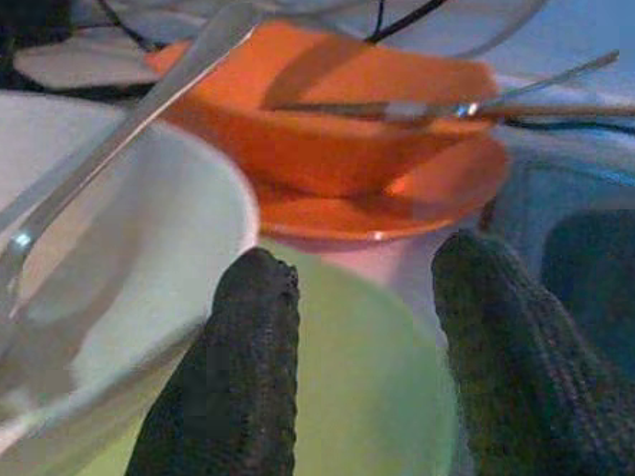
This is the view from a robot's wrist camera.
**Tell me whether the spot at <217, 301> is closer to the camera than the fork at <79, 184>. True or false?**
true

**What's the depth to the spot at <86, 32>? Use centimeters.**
53.4 cm

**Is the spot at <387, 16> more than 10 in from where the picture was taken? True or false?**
true

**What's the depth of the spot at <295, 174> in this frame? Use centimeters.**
28.8 cm

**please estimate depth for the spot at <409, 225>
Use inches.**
11.2 in

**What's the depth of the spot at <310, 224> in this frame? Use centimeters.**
28.2 cm

